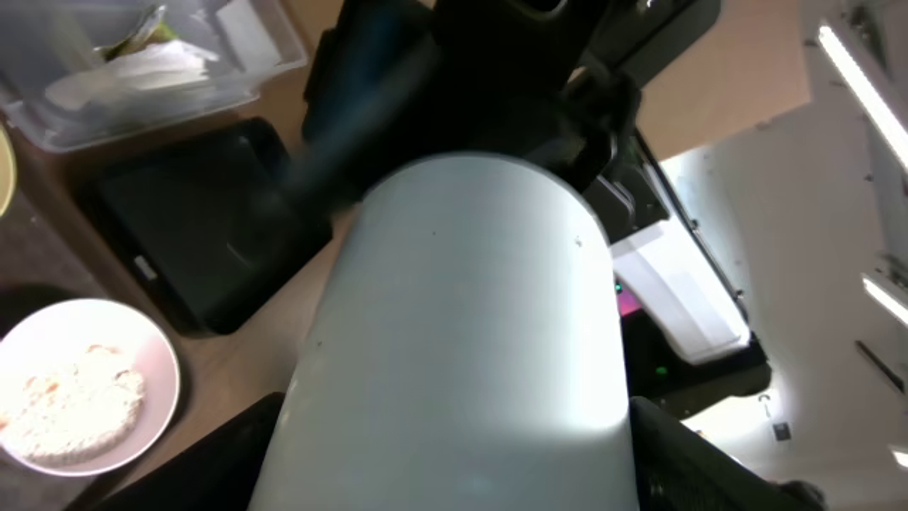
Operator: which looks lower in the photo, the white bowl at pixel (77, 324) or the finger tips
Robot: the finger tips
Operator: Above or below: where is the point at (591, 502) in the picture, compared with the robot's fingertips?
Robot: below
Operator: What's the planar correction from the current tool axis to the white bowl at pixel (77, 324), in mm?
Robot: 292 left, 129 down
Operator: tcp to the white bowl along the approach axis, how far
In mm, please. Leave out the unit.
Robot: 220
